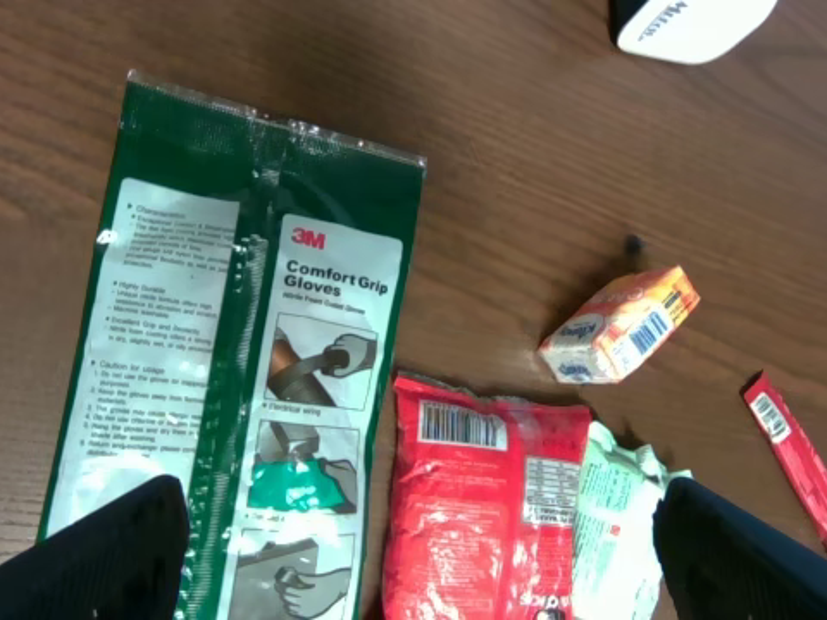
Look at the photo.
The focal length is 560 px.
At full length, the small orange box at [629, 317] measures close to 0.086 m.
